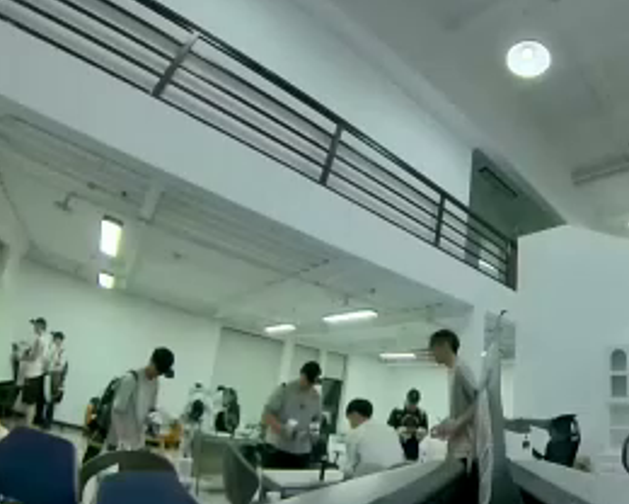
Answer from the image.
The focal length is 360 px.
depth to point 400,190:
4.48 m
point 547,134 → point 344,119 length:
4.70 m
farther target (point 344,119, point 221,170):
Point 344,119
